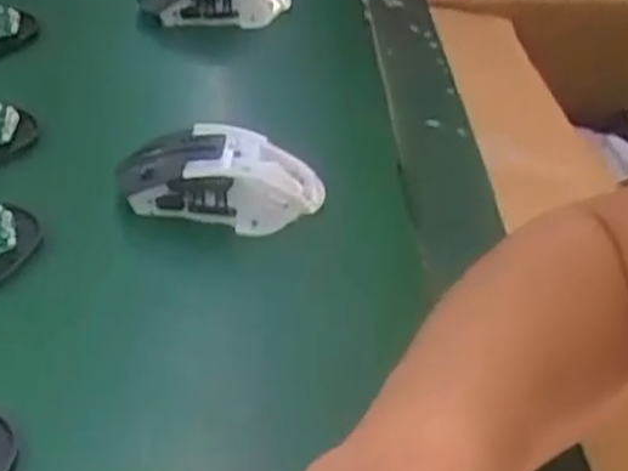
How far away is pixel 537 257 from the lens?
355 mm

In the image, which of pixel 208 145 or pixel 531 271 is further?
pixel 208 145

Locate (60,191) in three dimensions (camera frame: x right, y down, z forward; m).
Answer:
(-0.159, -0.028, 0.577)

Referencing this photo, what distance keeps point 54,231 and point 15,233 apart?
0.110 feet

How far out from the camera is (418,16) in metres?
0.80

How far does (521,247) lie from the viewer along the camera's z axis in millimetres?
372

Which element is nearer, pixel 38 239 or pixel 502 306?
pixel 502 306

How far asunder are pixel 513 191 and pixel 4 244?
59.7 centimetres

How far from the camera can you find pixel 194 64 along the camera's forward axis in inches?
28.78

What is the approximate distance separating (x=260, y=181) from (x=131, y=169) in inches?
3.04

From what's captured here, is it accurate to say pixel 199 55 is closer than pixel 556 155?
Yes

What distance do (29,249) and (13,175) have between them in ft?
0.22

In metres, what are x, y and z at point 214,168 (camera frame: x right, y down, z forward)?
(-0.054, -0.037, 0.505)

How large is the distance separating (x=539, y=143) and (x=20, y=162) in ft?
1.94

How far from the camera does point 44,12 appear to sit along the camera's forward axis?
71.7 centimetres

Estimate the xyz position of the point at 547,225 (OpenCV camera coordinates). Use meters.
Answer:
(0.093, -0.004, 0.380)

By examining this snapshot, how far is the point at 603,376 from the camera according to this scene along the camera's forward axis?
340 mm

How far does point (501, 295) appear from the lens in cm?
34.6

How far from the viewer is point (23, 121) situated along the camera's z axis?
23.02 inches

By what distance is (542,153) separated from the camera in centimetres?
98.6

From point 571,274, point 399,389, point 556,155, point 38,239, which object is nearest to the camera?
point 399,389

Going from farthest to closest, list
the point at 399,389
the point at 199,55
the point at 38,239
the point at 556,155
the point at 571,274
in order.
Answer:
the point at 556,155 > the point at 199,55 > the point at 38,239 > the point at 571,274 > the point at 399,389

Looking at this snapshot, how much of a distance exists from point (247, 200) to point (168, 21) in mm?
256
